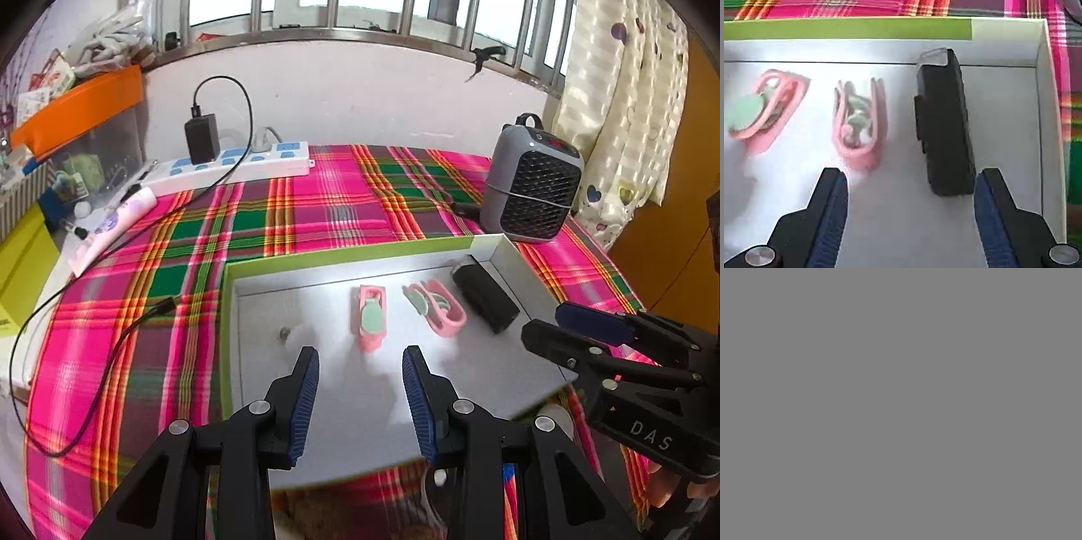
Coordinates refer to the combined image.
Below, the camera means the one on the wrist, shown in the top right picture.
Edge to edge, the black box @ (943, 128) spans two centimetres.
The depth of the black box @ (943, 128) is sixteen centimetres.
